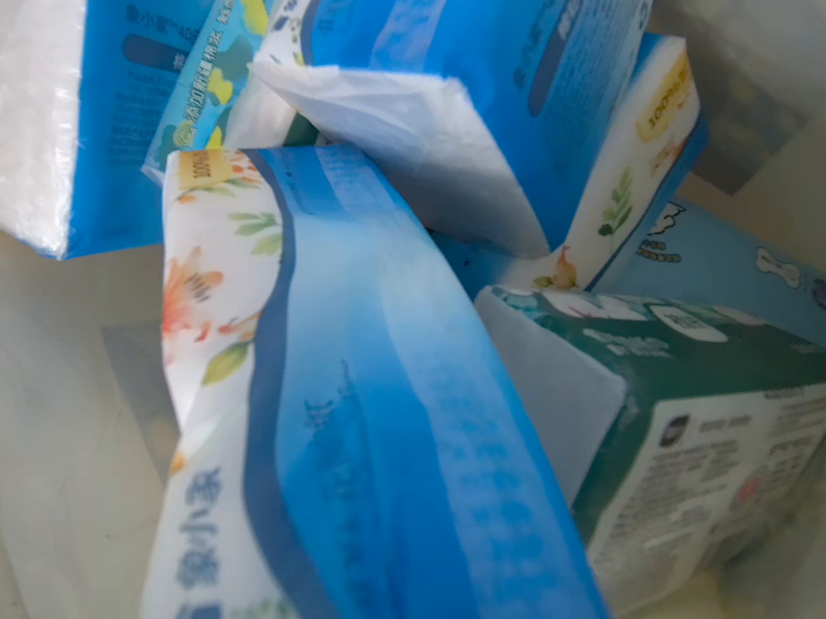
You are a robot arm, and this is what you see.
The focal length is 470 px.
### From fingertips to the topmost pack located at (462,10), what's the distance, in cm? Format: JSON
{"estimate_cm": 9.8}

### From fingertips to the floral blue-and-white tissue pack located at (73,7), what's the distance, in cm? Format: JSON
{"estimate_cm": 15.4}

